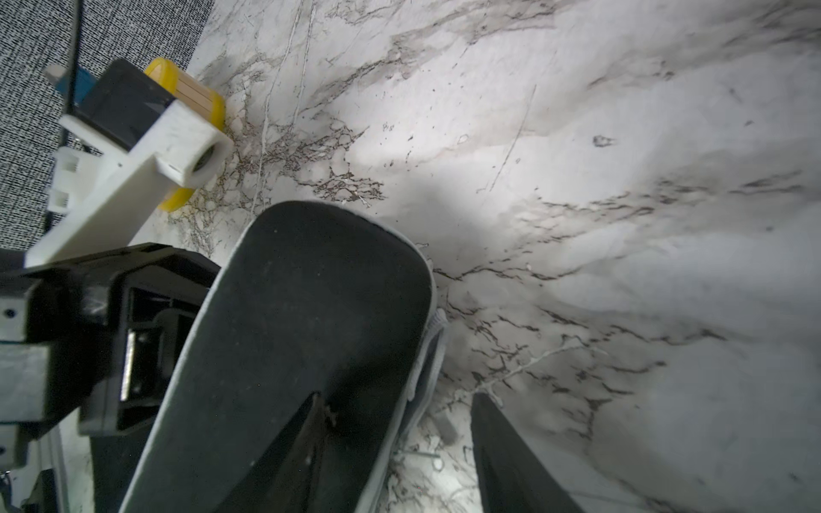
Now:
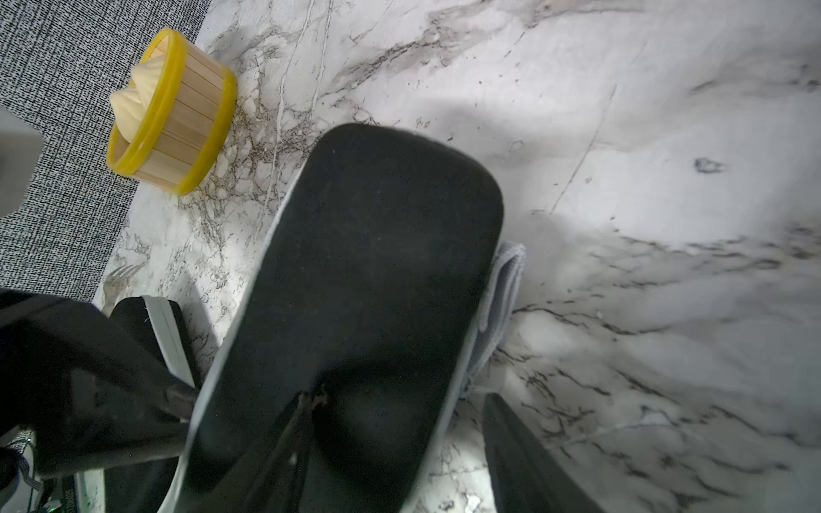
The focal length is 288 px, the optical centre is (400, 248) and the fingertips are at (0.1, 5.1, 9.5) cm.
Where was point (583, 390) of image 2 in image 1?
[518, 330]
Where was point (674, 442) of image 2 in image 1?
[586, 359]
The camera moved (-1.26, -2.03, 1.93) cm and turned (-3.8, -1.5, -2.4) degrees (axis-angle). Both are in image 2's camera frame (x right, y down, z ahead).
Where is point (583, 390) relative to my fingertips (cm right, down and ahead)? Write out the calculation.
Same point in image 1: (518, 330)
Lens distortion: small
Corrected for the turn = (518, 330) rotated by (3.8, 1.5, 2.4) degrees = (522, 315)
Disparity in y = 315 − 390 = -75 px
Pixels from centre = 315 − 248 = 67 px
Depth = (focal length × move down − pixels from centre × move ahead) ÷ disparity = (288 × (-2.03) − 67 × 1.93) ÷ (-75) = (-584.64 − 129.31) ÷ (-75) = -713.95 ÷ (-75) = 9.5 cm
Right of the camera ≈ 6.1 cm
Down from the camera ≈ 4.4 cm
From the fingertips = (right, down, depth) − fingertips = (6.1, 4.4, 9.5) − (0.1, 5.1, 9.5) = (6.0, -0.7, 0.0) cm
Would the fingertips close on that exact spot? no
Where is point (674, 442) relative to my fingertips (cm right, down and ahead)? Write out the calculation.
Same point in image 1: (586, 359)
Lens distortion: small
Corrected for the turn = (586, 359) rotated by (3.8, 1.5, 2.4) degrees = (588, 347)
Disparity in y = 347 − 442 = -95 px
Pixels from centre = 347 − 248 = 99 px
Depth = (focal length × move down − pixels from centre × move ahead) ÷ disparity = (288 × (-2.03) − 99 × 1.93) ÷ (-95) = (-584.64 − 191.07) ÷ (-95) = -775.71 ÷ (-95) = 8.2 cm
Right of the camera ≈ 7.8 cm
Down from the camera ≈ 5.2 cm
From the fingertips = (right, down, depth) − fingertips = (7.8, 5.2, 8.2) − (0.1, 5.1, 9.5) = (7.7, 0.1, -1.3) cm
Would the fingertips close on that exact spot? no
